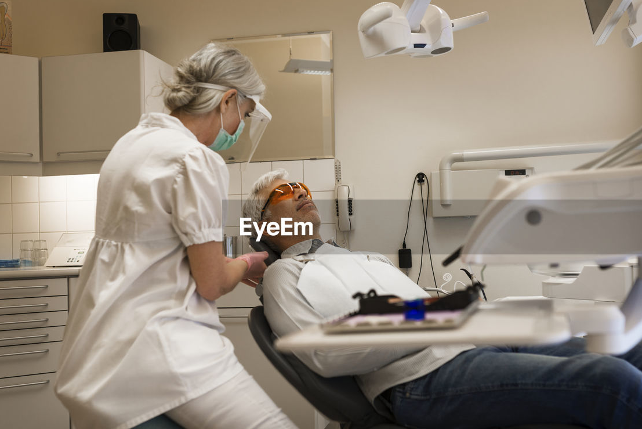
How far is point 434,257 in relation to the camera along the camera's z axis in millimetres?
3134

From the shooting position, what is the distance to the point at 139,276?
1322 mm

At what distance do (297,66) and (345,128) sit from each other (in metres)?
0.45

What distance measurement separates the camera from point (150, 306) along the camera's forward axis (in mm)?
1319

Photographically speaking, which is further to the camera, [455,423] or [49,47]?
[49,47]

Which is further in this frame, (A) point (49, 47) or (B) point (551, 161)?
(A) point (49, 47)

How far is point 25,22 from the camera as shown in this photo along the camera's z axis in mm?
3642

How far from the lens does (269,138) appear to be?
3.35 meters

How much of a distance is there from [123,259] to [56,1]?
2.93 m

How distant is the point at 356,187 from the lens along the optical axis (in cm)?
324

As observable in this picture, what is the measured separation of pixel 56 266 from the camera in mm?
3228

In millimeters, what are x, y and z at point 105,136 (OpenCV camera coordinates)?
(-1146, -413, 3134)

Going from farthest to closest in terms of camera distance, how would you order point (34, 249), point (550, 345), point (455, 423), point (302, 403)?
point (34, 249) > point (302, 403) > point (550, 345) > point (455, 423)

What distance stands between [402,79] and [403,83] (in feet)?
0.09

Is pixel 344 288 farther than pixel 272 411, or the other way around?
pixel 344 288

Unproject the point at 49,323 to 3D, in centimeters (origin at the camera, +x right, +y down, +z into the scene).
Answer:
(-128, 51, 276)

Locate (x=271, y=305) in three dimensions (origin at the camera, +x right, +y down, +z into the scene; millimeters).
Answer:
(-134, 245, 1569)

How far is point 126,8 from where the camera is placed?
3.60 m

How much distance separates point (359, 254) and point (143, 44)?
7.38 feet

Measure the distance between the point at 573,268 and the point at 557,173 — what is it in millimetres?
1583

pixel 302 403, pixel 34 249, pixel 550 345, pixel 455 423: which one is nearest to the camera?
pixel 455 423

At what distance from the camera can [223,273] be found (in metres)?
1.40

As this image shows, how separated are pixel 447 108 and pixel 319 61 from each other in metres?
0.77
